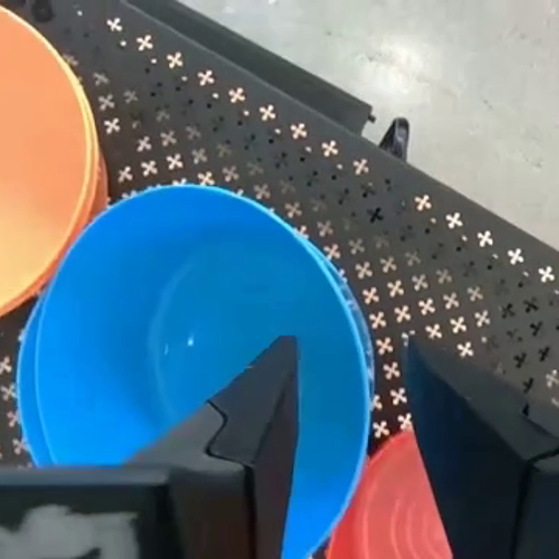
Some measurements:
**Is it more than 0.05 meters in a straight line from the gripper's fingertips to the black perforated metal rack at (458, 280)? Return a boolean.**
true

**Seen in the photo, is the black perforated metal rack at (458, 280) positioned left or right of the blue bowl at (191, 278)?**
right

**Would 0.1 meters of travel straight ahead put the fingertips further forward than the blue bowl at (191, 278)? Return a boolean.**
true

